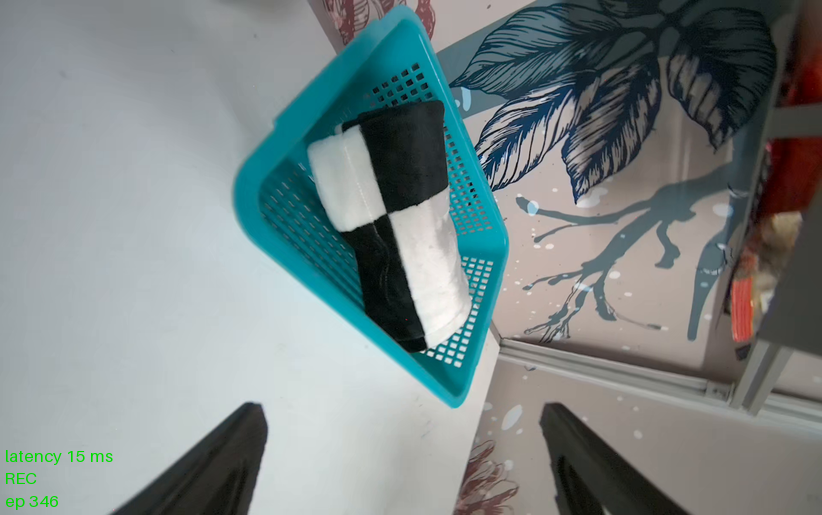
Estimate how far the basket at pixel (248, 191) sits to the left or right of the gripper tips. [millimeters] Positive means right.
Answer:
-92
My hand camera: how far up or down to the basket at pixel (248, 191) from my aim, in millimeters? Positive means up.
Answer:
42
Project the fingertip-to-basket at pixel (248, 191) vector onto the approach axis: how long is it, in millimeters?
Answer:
101
